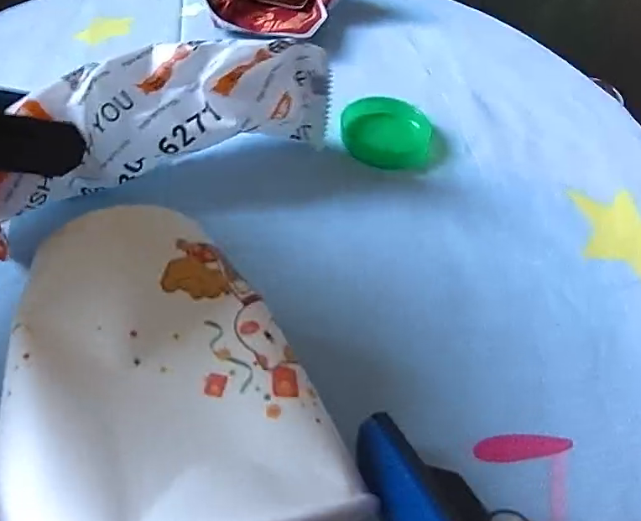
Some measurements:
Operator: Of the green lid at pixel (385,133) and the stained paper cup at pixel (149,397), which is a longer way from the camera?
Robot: The green lid
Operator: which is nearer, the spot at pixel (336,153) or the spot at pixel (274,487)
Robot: The spot at pixel (274,487)
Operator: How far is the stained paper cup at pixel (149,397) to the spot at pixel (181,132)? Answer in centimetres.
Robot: 11 cm
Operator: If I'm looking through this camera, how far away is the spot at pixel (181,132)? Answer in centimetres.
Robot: 17 cm
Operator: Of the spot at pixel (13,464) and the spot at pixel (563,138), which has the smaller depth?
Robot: The spot at pixel (13,464)
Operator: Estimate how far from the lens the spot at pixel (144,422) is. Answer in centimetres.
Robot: 9 cm
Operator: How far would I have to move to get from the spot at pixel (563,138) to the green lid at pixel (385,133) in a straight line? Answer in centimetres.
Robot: 9 cm
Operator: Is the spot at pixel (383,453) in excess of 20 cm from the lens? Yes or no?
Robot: No
